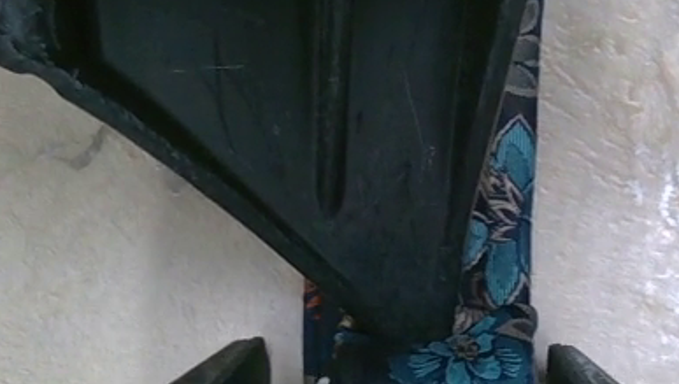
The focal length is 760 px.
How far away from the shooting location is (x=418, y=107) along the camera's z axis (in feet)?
0.34

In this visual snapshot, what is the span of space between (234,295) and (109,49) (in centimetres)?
7.0

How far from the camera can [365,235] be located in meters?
0.12

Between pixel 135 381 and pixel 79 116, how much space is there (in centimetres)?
5.9

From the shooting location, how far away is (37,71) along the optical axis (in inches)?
4.02

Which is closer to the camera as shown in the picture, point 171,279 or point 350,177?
point 350,177

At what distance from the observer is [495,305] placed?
0.462 ft

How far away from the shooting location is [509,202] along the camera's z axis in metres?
0.15

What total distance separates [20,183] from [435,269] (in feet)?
0.32

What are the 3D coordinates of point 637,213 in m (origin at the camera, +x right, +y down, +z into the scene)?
(0.066, 0.005, 0.161)

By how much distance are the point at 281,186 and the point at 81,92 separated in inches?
1.14

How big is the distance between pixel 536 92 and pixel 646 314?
0.05 meters

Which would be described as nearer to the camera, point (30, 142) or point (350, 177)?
point (350, 177)

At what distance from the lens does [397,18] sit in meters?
0.10

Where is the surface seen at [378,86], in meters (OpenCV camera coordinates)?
(0.006, -0.014, 0.103)

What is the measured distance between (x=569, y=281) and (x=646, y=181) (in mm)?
29

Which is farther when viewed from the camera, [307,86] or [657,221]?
[657,221]

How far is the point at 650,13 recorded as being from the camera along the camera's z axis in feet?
0.57

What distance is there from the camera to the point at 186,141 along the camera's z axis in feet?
0.36

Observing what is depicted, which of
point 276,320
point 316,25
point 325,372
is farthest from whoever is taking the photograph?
point 276,320

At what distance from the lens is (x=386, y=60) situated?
0.332ft

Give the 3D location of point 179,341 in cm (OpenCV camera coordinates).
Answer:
(-3.2, 3.1, 16.0)

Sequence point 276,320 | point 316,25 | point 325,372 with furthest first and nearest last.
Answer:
point 276,320, point 325,372, point 316,25
